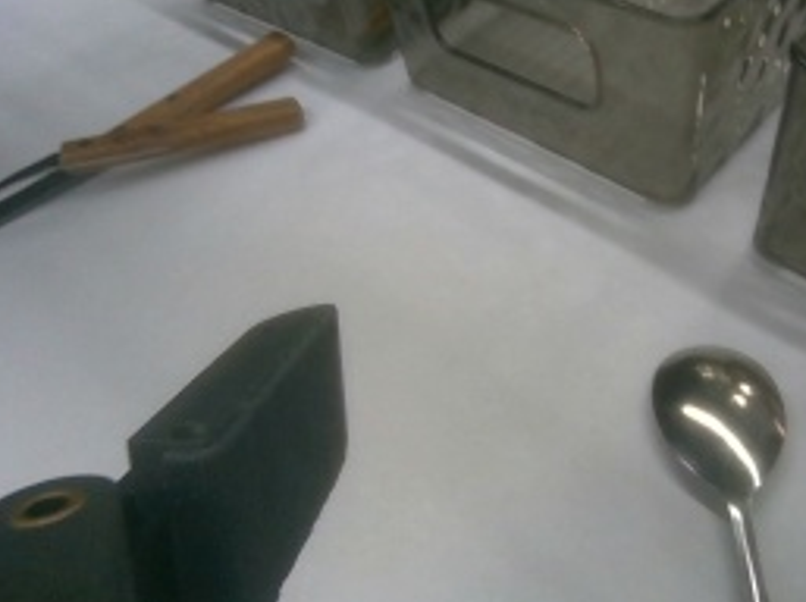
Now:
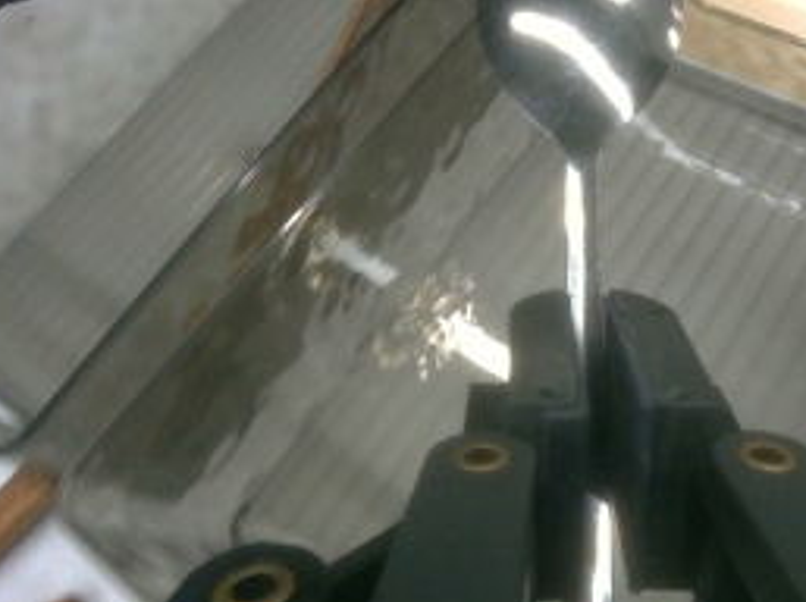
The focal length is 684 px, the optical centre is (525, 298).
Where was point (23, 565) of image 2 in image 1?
[256, 98]
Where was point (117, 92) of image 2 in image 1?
out of view
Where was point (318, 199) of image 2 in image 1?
out of view
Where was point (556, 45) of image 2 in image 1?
out of view
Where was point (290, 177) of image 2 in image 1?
out of view
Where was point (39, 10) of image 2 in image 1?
out of view
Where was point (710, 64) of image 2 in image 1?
out of view
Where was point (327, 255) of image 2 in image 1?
out of view
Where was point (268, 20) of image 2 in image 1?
out of view
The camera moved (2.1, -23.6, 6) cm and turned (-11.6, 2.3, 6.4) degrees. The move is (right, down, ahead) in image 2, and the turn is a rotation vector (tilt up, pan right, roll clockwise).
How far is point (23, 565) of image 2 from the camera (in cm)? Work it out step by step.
Same point in image 1: (256, 98)
Lens distortion: small
Corrected for the turn = (256, 98) rotated by (11.6, -2.3, -6.4) degrees = (169, -32)
Parallax in y = -32 - 565 = -597 px
Pixels from centre = -32 - 298 = -330 px
Depth = (focal length * move down - pixels from centre * move ahead) / parallax = (684 * (-23.6) - (-330) * 6) / (-597) = (-16142.4 - (-1980)) / (-597) = -14162.4 / (-597) = 23.7 cm
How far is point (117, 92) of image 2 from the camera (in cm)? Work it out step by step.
Same point in image 1: out of view, so can't triangulate
Depth by eye ≈ 30.9 cm
